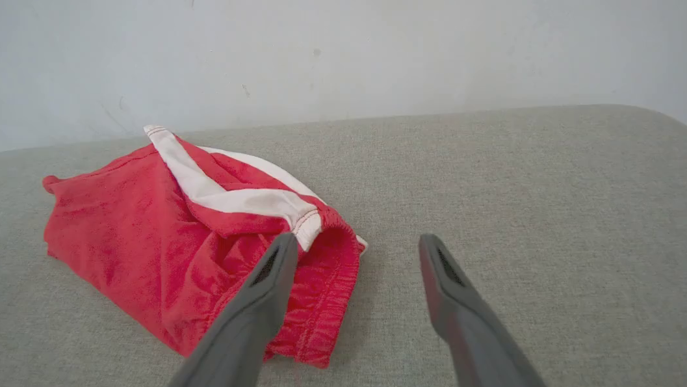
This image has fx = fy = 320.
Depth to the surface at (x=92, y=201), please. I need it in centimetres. Around 27.8 centimetres
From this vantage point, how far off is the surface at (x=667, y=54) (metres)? Around 0.405 metres
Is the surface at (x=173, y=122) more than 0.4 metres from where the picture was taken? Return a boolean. True
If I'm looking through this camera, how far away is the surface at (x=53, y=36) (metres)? Around 0.477 metres
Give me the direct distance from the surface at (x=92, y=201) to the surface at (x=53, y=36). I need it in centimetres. Around 37.9 centimetres
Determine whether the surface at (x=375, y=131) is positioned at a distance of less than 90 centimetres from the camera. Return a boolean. True
